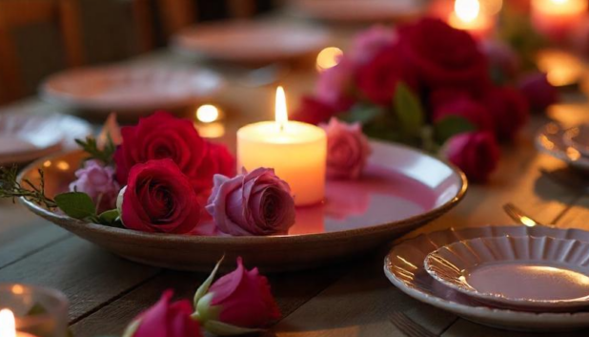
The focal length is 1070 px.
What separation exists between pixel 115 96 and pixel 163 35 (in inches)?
104

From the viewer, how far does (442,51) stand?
5.04 feet

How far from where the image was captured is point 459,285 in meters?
0.97

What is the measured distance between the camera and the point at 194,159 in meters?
1.13

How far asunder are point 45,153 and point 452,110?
562 millimetres

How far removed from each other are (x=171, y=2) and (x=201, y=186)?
1796 millimetres

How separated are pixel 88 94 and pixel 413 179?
76 cm

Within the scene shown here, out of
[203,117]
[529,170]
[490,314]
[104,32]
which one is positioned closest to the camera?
[490,314]

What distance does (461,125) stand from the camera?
146cm

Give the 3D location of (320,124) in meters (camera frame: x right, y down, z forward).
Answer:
(0.04, -0.06, 1.43)

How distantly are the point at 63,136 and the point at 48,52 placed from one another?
244 cm

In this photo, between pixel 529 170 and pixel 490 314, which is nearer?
pixel 490 314

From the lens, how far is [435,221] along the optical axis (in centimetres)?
127

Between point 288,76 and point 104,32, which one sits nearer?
point 288,76

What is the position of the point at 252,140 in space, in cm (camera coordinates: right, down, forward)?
(-5, -3, 116)

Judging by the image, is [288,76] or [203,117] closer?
[203,117]

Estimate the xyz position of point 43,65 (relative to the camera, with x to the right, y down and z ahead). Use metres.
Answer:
(-0.92, -0.38, 3.90)

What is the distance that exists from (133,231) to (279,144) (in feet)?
0.67

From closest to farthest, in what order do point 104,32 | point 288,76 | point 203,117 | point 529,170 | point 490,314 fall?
point 490,314, point 529,170, point 203,117, point 288,76, point 104,32

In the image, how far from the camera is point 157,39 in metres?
4.47

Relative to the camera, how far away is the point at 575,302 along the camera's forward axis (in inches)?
36.8

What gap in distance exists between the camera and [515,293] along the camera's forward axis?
98cm

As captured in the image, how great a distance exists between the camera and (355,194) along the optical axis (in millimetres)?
1283
